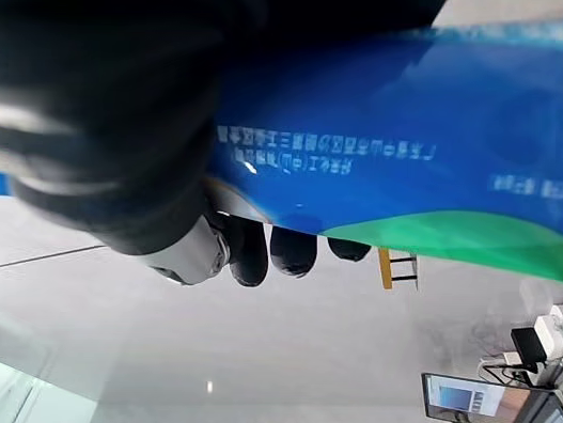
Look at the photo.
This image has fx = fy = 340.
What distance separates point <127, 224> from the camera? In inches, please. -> 2.8 in
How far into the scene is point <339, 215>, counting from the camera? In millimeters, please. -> 83 mm
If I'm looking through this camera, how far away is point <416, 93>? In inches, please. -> 2.8 in
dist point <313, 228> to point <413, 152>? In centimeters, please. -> 2.9 cm
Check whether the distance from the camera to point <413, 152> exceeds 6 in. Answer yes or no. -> No
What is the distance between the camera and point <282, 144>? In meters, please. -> 0.083 m
